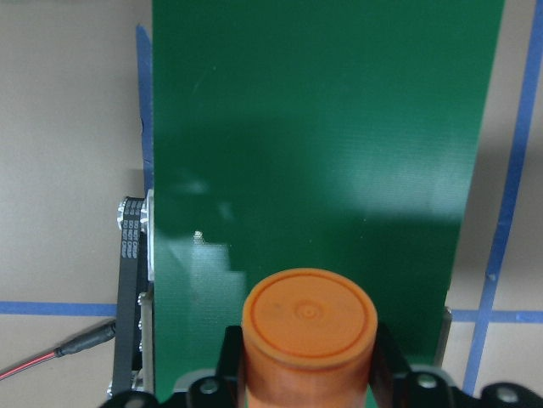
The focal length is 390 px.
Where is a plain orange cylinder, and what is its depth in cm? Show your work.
Pixel: (310, 323)
Edges: (243, 338), (374, 338)
Apparent span = 374 - 243 = 131 px
Physical span ~ 4.4 cm
Depth = focal length * physical span / apparent span = 390 * 4.4 / 131 = 13.1 cm
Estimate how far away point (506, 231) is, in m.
0.272
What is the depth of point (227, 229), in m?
0.189
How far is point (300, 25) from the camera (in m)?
0.167
